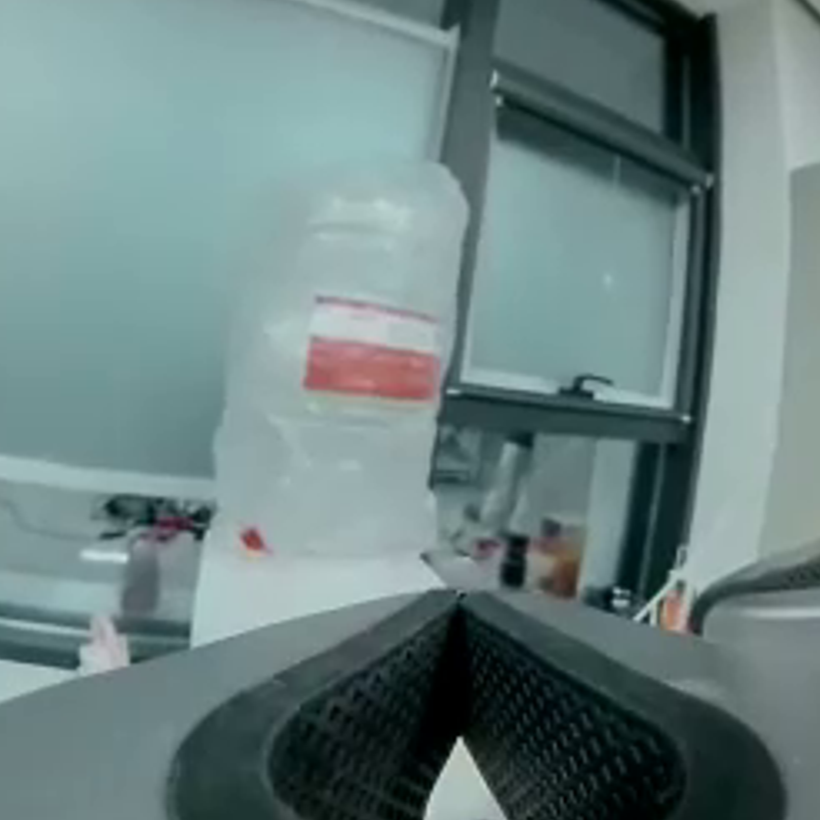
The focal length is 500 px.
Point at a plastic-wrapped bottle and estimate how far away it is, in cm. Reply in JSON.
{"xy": [348, 311], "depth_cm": 50.5}
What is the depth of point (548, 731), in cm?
7.2
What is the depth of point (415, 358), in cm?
54.4
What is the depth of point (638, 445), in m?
1.576
